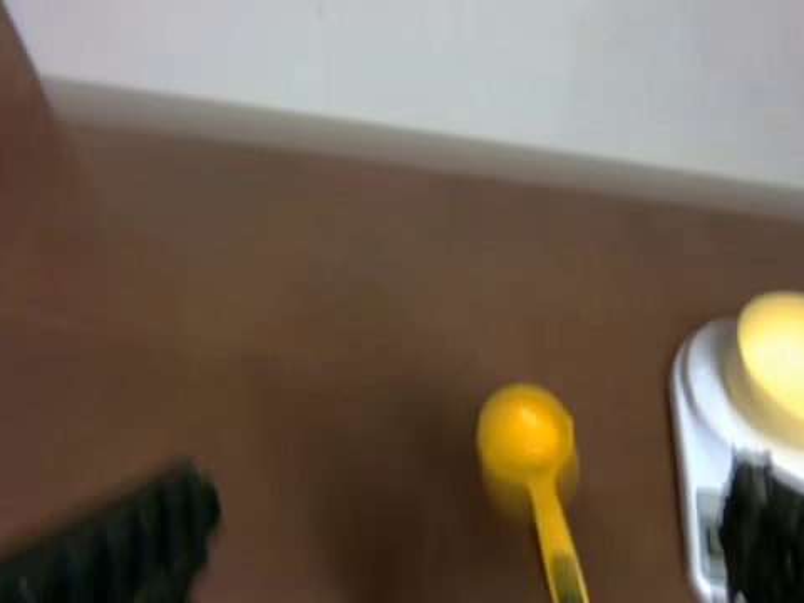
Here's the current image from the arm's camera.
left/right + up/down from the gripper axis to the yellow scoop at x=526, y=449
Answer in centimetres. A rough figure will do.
Move 4 centimetres to the right and 19 centimetres down.

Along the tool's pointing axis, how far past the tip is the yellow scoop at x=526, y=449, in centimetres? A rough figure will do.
23 centimetres more.

